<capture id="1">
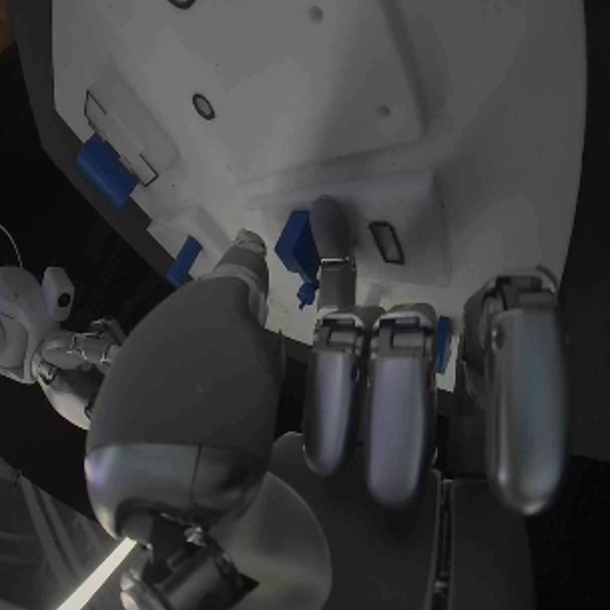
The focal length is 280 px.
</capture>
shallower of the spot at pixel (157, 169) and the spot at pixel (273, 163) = spot at pixel (273, 163)
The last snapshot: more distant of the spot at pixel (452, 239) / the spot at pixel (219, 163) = spot at pixel (219, 163)
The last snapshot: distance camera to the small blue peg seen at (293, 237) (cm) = 12.8
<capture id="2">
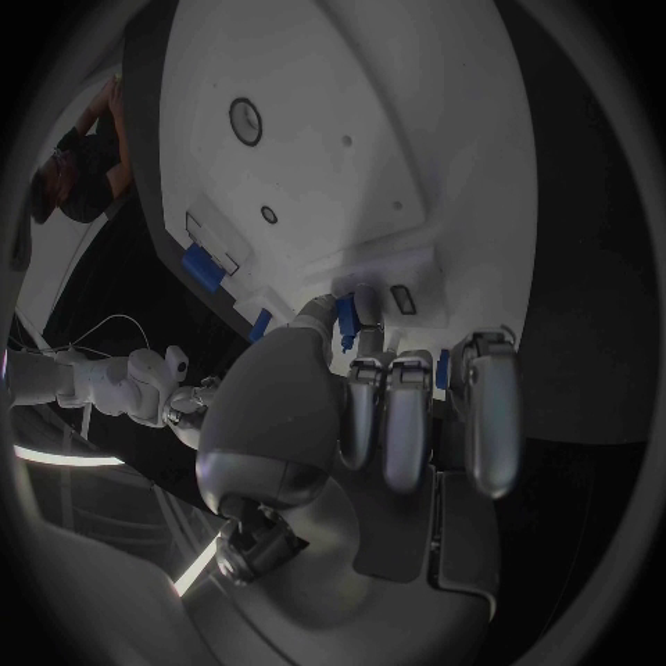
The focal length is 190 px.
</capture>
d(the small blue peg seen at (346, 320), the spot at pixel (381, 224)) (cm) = 6.2
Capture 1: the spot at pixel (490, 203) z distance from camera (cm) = 8.5
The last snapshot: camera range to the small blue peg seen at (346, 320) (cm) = 13.2
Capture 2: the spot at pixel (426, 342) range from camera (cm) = 15.4
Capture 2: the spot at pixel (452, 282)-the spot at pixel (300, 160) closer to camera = spot at pixel (300, 160)
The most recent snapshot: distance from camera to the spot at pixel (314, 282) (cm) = 15.2
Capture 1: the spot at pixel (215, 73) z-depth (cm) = 8.9
